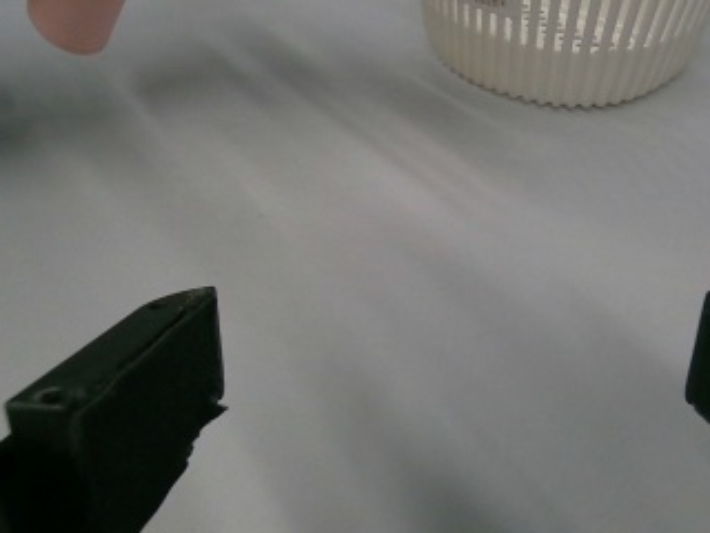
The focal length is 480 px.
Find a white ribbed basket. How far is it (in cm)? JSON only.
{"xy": [642, 32], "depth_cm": 20.7}
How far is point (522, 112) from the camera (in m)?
0.242
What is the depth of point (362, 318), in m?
0.179
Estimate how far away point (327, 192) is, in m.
0.221
